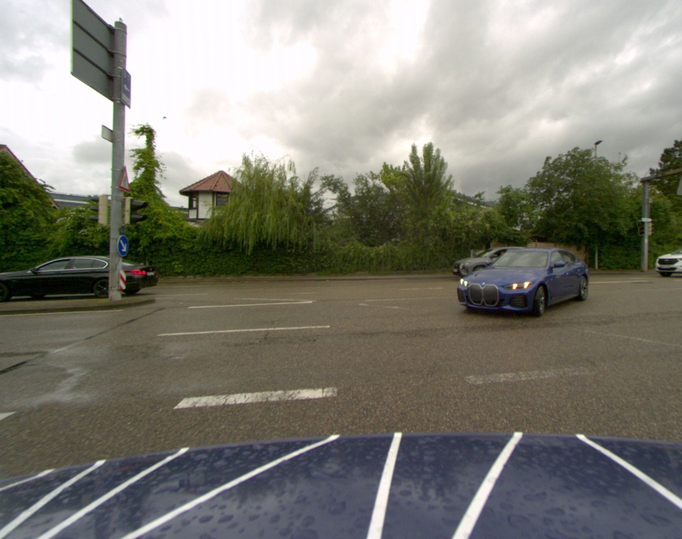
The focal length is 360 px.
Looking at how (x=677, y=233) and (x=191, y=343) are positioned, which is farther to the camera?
(x=677, y=233)

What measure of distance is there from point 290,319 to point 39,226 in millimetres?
21268

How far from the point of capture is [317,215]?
2256 centimetres

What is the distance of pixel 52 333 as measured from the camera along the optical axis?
8392 millimetres

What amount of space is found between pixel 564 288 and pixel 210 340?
784 cm

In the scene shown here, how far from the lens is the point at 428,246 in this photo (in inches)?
825

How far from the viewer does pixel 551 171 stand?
22411 millimetres

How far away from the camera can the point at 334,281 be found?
20151mm

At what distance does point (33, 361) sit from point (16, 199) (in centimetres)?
2170

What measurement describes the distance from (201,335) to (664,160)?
161ft

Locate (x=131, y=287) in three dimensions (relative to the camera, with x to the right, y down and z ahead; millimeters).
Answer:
(-6939, 561, 13549)

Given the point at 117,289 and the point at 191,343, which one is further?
the point at 117,289

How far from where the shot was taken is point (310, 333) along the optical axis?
7125 millimetres

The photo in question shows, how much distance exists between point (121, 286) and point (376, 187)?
17.2m

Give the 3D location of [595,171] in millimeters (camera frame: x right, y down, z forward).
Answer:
(17365, -6654, 21398)

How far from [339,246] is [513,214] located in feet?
37.2

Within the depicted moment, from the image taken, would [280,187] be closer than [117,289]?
No

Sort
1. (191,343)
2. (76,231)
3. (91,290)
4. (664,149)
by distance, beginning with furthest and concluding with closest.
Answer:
(664,149) > (76,231) > (91,290) > (191,343)

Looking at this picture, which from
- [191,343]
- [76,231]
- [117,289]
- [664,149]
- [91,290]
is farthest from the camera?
[664,149]

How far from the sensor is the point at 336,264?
2230 cm

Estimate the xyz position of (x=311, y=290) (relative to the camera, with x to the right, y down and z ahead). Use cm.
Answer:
(-103, 85, 1488)

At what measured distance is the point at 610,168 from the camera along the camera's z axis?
2190 centimetres

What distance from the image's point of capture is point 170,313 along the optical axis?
10.2 metres
